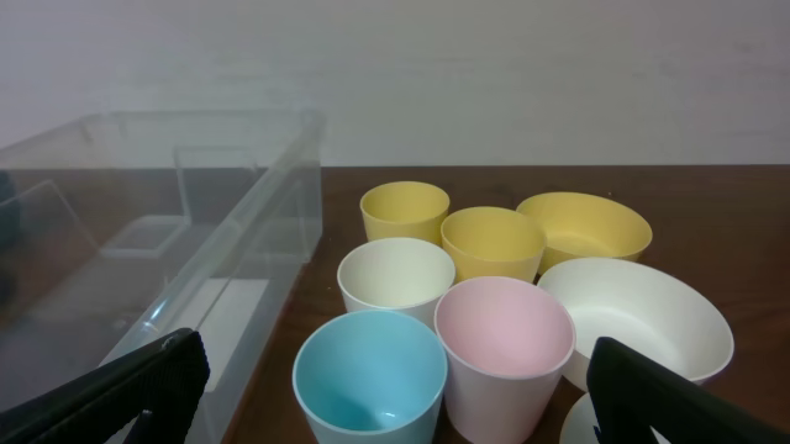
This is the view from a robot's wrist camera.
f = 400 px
[request] If the arm on the image's left takes whichever of the two is further left, which does it take, the pink cup at [506, 333] or the light blue cup at [372, 358]?
[reply] the light blue cup
[request] If a sideways scanning beam hits the pink cup at [506, 333] after the light blue cup at [372, 358], is it travelling toward the right or left?
[reply] right
[request] If you kept only the pixel columns with index below width / 2, would the part of the white bowl at [630, 304] still be visible?
[reply] no
